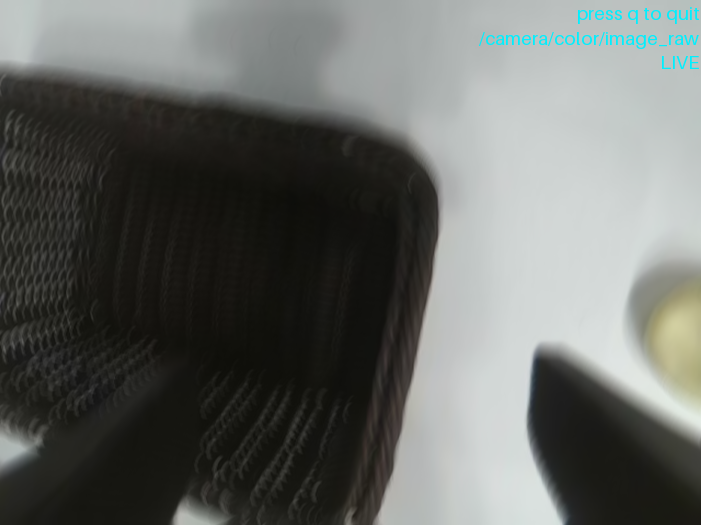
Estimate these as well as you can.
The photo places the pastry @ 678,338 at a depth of 28.2 centimetres.
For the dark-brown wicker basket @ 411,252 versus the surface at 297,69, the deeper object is the surface at 297,69.
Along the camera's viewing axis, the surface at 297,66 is 36.3 centimetres out.
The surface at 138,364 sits 36.3 centimetres from the camera.
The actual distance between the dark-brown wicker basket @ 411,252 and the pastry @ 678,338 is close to 15.2 centimetres.
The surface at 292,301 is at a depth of 35.7 centimetres.
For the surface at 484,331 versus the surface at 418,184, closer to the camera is the surface at 418,184.
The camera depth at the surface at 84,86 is 28.5 centimetres.
